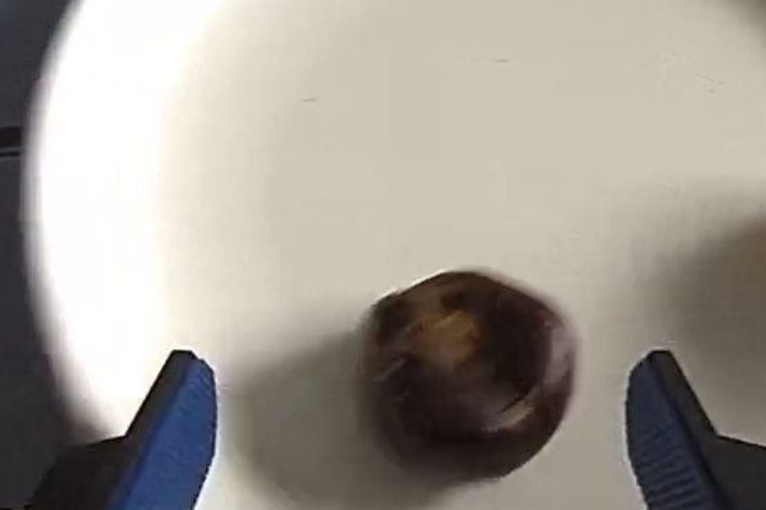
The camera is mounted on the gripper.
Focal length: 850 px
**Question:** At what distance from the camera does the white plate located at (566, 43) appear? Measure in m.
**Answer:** 0.223 metres

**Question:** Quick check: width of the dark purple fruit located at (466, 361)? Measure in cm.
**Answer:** 3.9 centimetres

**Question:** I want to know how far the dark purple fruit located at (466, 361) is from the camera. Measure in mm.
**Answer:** 146 millimetres

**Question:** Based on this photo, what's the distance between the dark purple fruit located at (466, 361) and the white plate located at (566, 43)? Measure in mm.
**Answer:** 106 millimetres

